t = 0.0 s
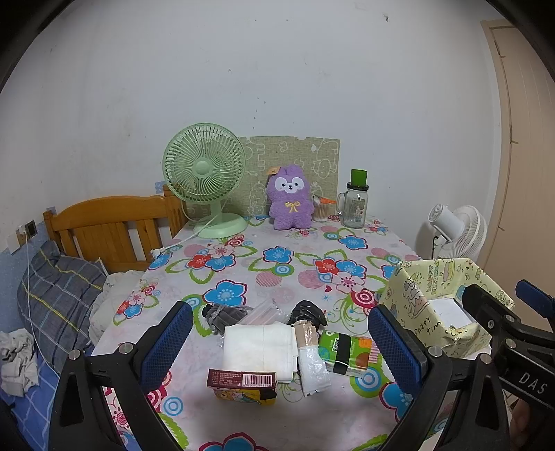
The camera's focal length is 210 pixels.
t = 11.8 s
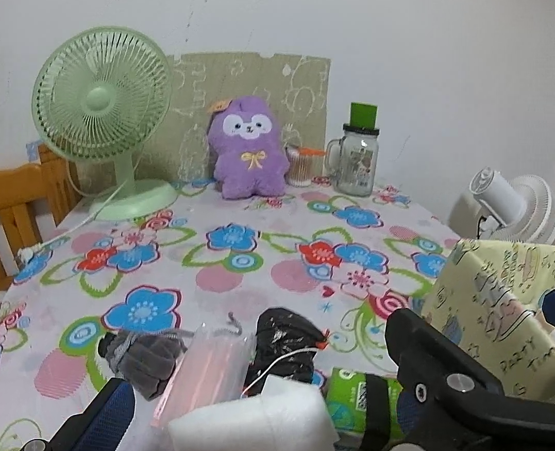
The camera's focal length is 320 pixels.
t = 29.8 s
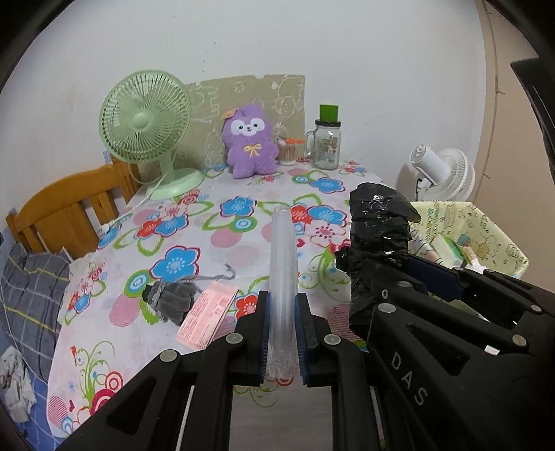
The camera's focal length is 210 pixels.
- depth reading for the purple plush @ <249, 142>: 50 cm
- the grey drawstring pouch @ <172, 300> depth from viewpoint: 21 cm
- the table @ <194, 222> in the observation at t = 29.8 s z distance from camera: 38 cm
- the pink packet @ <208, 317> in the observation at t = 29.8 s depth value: 22 cm
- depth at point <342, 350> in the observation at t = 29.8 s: 7 cm
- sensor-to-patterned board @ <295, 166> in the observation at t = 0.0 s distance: 69 cm
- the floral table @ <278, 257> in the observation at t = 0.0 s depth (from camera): 51 cm
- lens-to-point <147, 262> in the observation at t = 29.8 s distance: 30 cm
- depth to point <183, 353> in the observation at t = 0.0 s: 26 cm
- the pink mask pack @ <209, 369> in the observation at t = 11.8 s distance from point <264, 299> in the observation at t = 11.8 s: 11 cm
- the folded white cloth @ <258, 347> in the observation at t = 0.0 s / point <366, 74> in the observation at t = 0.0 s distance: 88 cm
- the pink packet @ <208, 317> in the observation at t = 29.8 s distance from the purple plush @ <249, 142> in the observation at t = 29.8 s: 44 cm
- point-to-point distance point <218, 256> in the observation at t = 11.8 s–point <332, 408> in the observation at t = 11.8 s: 25 cm
